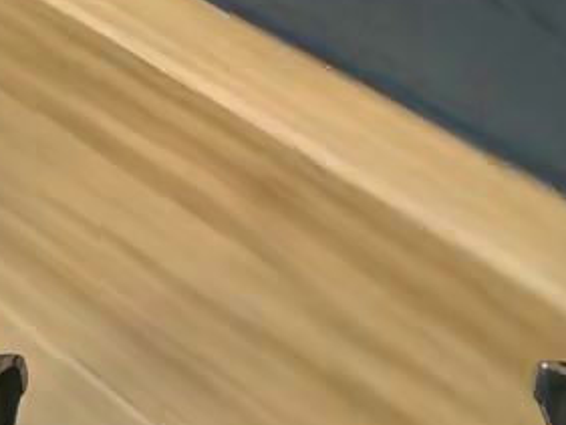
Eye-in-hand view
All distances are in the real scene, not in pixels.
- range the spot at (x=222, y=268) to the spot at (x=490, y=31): 15.2 centimetres
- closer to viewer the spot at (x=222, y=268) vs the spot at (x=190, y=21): the spot at (x=222, y=268)
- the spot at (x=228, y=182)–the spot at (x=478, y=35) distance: 12.3 centimetres
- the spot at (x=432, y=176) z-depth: 35.0 centimetres
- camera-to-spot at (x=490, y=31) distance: 34.6 centimetres
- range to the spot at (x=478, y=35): 35.0 centimetres
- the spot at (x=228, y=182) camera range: 32.7 centimetres
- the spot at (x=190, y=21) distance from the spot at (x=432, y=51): 11.6 centimetres
